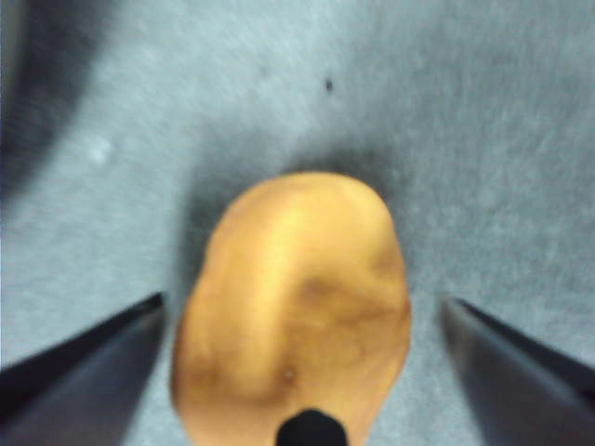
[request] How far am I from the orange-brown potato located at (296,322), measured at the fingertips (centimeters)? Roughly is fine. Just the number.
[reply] 4
